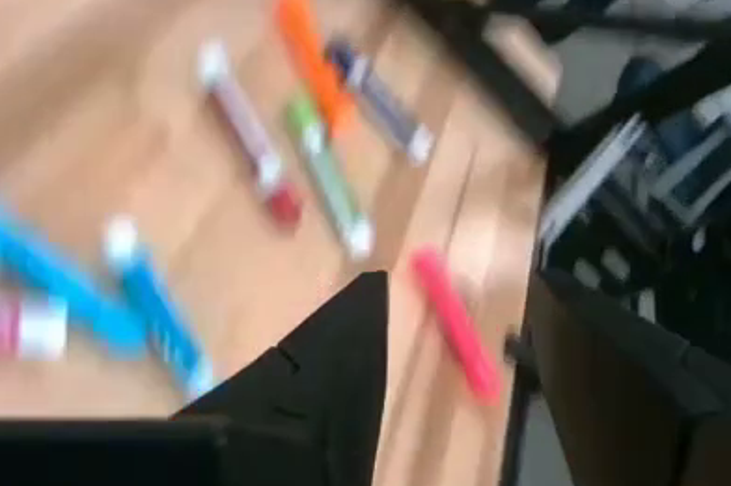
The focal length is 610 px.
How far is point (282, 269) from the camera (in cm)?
37.6
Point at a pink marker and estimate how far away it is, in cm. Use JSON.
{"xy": [454, 326], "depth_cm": 44.4}
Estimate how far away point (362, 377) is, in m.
0.075
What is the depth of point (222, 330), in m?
0.332
